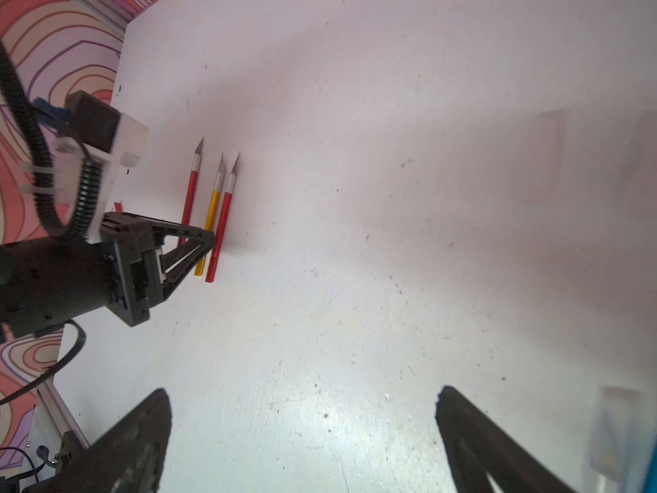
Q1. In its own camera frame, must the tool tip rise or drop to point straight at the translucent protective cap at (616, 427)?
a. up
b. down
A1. b.

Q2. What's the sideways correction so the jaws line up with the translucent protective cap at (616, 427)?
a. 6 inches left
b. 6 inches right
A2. b.

